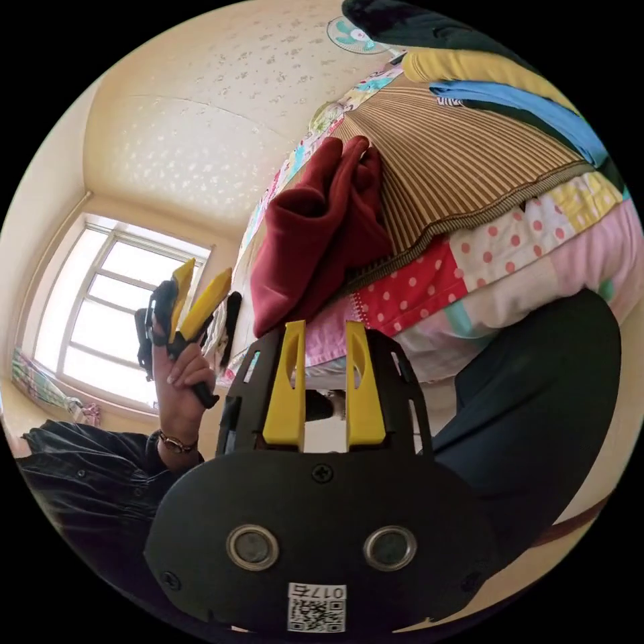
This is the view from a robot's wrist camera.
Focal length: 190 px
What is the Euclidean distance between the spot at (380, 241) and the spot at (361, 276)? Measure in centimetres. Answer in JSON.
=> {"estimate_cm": 4.8}
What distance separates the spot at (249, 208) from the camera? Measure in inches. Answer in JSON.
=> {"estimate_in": 69.3}
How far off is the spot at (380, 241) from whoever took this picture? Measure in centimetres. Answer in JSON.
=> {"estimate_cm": 18.0}
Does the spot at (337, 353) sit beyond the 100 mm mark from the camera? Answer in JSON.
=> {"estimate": true}
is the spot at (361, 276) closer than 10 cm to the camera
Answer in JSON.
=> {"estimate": false}
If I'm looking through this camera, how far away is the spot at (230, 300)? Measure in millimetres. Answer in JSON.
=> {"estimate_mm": 824}
